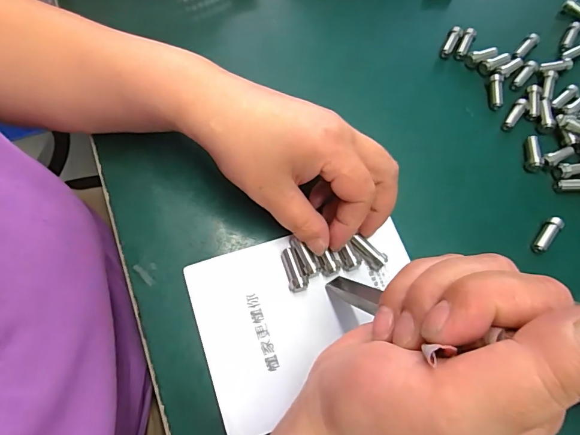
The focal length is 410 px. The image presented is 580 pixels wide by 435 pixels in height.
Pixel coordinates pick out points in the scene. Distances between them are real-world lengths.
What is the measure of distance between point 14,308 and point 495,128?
0.327 metres

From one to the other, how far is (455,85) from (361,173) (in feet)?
0.532

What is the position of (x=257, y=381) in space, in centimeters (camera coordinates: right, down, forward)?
(-1.9, 9.3, 23.1)

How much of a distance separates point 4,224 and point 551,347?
0.225 m

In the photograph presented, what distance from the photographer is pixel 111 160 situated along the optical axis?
10.97 inches

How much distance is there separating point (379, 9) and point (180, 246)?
0.284 metres

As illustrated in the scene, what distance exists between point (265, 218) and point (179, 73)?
0.337 ft

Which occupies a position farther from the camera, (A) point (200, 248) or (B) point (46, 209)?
(A) point (200, 248)

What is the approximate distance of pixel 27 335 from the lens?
18.7 centimetres

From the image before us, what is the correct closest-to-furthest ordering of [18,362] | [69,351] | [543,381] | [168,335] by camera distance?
1. [543,381]
2. [18,362]
3. [69,351]
4. [168,335]

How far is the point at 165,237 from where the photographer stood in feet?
0.856

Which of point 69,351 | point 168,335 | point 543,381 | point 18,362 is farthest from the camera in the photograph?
point 168,335

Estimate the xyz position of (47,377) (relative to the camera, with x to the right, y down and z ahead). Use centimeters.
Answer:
(-11.1, 7.3, 18.6)

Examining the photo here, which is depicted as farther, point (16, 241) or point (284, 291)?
point (284, 291)

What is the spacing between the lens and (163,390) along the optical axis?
23.0cm

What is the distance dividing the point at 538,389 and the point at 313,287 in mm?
159

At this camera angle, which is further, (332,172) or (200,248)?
(200,248)

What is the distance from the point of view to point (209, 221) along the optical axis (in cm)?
26.7

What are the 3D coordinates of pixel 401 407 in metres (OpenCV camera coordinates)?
(0.033, 0.056, 0.120)

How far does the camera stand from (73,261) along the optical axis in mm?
222

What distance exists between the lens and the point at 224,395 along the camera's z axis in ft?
0.748

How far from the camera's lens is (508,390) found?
105 millimetres

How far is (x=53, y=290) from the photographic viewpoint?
20.6 centimetres
